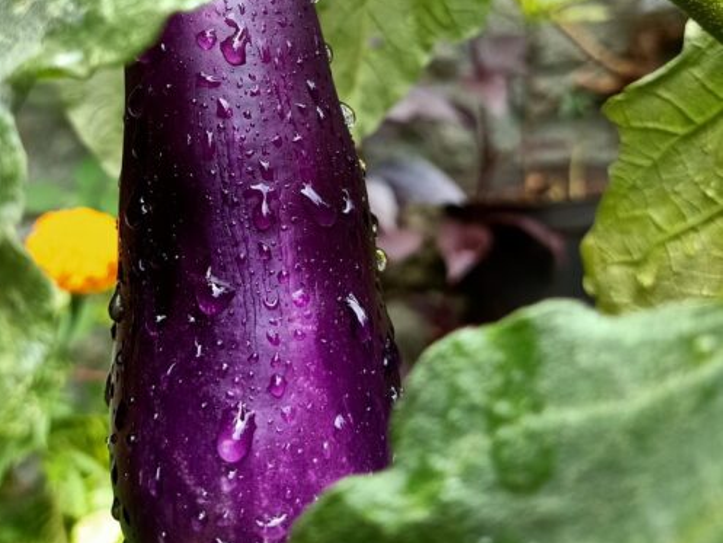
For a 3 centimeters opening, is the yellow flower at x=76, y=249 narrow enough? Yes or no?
no
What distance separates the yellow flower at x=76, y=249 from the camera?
The distance between the camera and the yellow flower at x=76, y=249 comes out to 77.8 centimeters.
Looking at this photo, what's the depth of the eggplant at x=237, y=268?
From the lens, the eggplant at x=237, y=268 is about 34.5 centimeters away.
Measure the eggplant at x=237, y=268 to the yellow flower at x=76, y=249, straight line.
The eggplant at x=237, y=268 and the yellow flower at x=76, y=249 sit about 44.1 centimeters from each other.
